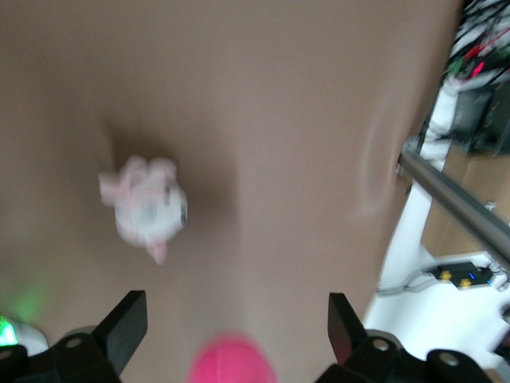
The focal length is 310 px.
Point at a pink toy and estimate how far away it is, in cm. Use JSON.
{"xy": [147, 199], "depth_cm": 46.0}
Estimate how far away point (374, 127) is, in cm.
58.8
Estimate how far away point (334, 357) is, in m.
1.058
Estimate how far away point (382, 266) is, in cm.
82.3
